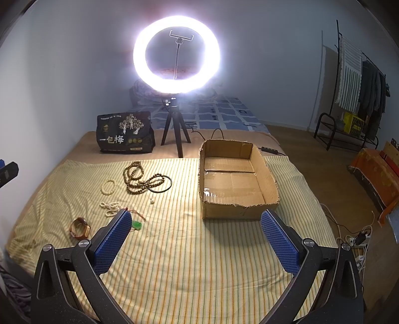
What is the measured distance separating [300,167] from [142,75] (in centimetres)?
123.0

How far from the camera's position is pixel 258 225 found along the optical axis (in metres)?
0.297

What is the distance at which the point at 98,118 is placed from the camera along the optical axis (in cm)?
49.2

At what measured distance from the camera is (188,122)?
83.6 centimetres

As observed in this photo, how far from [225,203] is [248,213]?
0.238ft

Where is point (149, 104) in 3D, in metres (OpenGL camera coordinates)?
(-0.397, 0.513, -1.184)

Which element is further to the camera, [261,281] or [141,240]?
[141,240]

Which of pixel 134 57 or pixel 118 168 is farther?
pixel 118 168

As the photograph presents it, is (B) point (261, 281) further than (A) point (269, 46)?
No

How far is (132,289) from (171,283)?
0.073m

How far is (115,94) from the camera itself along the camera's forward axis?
35.96 inches

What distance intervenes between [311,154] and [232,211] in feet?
4.639

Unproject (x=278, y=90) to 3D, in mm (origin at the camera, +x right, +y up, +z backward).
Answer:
(979, 897, -1481)

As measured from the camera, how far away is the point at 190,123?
81.2 centimetres

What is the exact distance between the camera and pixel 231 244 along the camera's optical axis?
0.871ft

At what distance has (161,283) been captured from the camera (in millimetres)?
200

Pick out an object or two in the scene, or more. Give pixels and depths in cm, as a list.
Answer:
- cardboard box [269,179]: 34.6 cm

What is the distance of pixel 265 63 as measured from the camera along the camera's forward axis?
51.43 inches
